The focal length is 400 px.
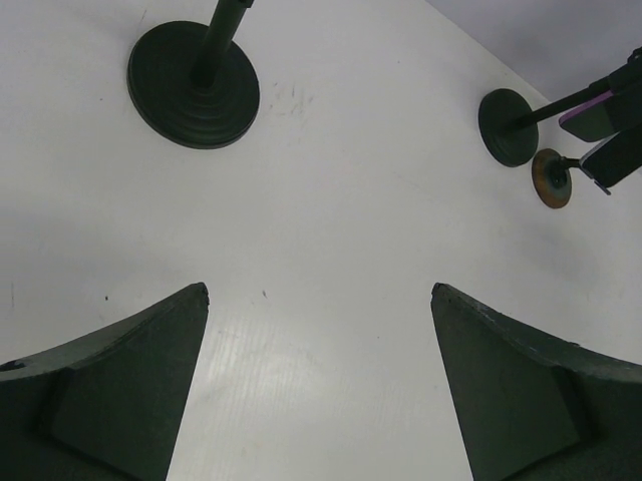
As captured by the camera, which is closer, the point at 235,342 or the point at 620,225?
the point at 235,342

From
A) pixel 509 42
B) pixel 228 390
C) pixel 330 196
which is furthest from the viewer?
pixel 509 42

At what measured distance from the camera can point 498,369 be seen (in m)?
0.093

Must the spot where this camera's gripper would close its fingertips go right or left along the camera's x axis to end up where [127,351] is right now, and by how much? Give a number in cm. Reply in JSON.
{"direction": "left", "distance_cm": 4.3}

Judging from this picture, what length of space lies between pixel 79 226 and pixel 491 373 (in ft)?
0.997

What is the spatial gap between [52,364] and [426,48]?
0.541 m

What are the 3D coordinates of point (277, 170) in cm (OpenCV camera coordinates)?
(-4.4, -7.3, 37.9)

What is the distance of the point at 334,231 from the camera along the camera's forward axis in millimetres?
402

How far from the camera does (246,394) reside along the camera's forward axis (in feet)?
1.112

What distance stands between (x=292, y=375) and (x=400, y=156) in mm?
270

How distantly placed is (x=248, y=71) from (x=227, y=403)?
296 millimetres

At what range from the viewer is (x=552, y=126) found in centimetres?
61.9

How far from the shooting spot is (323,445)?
367 mm

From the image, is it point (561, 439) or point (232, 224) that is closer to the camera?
point (561, 439)

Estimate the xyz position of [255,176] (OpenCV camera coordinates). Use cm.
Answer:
(-6.4, -6.5, 36.8)

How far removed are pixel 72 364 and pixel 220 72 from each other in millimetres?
324

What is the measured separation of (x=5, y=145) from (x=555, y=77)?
67.6 centimetres

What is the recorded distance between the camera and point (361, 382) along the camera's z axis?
39.5 cm

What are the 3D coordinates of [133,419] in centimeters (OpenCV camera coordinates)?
(-4.5, 4.1, 9.2)

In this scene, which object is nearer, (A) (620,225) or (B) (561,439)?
(B) (561,439)

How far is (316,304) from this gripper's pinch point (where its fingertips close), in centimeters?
23.6

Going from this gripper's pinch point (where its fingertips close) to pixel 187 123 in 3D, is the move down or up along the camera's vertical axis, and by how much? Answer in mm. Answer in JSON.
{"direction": "up", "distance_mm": 120}

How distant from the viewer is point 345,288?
399 mm

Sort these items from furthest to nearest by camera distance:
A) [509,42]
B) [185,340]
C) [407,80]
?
[509,42] → [407,80] → [185,340]

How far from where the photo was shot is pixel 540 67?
57.2 centimetres

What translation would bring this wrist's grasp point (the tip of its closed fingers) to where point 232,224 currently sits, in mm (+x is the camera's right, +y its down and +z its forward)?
(-80, -37, 202)

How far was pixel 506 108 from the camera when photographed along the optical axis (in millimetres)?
541
